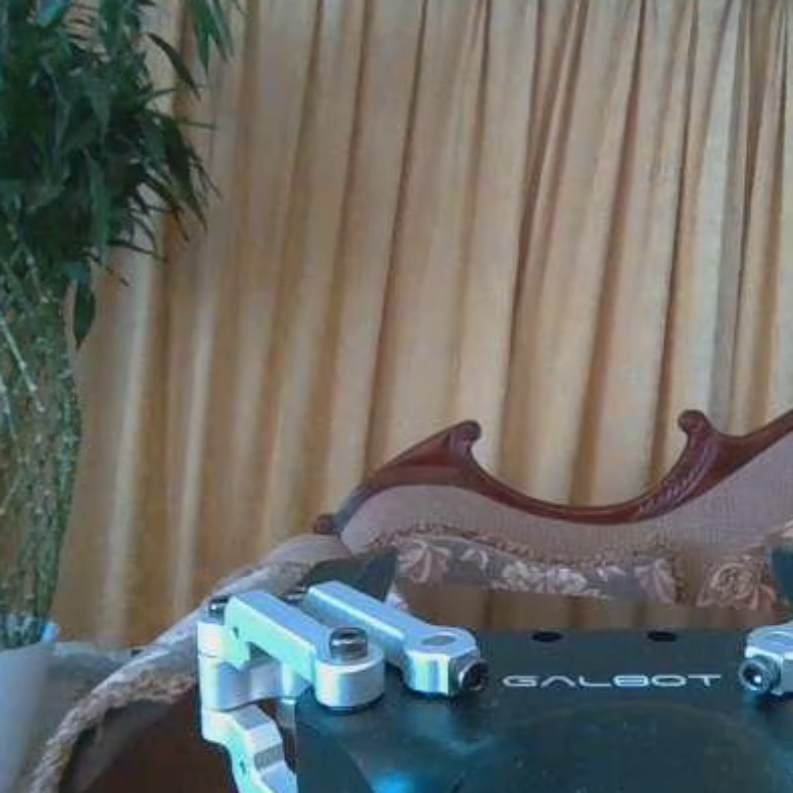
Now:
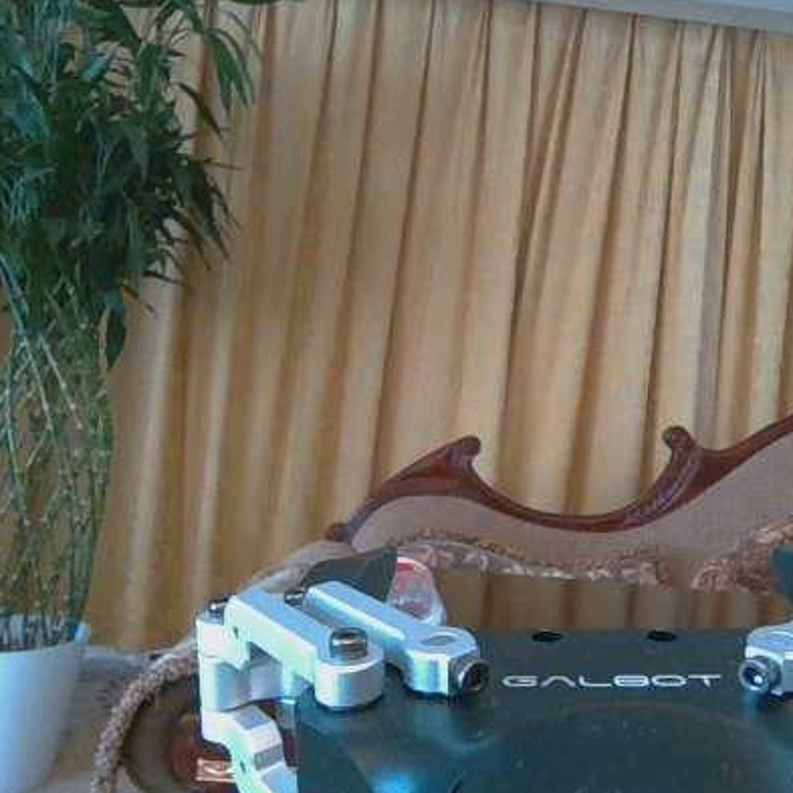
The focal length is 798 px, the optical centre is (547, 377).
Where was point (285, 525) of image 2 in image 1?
[273, 516]
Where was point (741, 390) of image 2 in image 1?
[760, 372]
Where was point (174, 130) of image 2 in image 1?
[144, 85]
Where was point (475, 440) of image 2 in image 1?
[474, 425]
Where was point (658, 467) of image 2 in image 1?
[673, 454]
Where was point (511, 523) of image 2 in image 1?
[514, 515]
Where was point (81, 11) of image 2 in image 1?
out of view
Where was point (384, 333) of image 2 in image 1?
[378, 310]
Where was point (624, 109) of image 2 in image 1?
[635, 70]
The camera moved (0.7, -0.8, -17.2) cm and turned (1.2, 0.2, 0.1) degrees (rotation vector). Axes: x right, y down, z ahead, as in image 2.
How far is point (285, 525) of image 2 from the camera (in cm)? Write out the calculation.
Match in image 1: (273, 516)
Lens distortion: small
Without the rotation = (273, 516) rotated by (-1.2, -0.2, -0.1) degrees = (269, 534)
Disparity in x = 269 - 285 = -16 px
Pixels from centre = 269 - 547 = -278 px
Depth = (focal length · move right - pixels from centre · move ahead) / disparity = (798 · 0.7 - (-278) · (-17.2)) / (-16) = (558.6 - 4781.6) / (-16) = -4223 / (-16) = 263.9 cm
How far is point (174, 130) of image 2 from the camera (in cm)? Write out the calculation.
Match in image 1: (144, 85)
Lens distortion: small
Without the rotation = (144, 85) rotated by (-1.2, -0.2, -0.1) degrees = (143, 104)
Disparity in x = 143 - 174 = -31 px
Pixels from centre = 143 - 547 = -404 px
Depth = (focal length · move right - pixels from centre · move ahead) / disparity = (798 · 0.7 - (-404) · (-17.2)) / (-31) = (558.6 - 6948.8) / (-31) = -6390.2 / (-31) = 206.1 cm
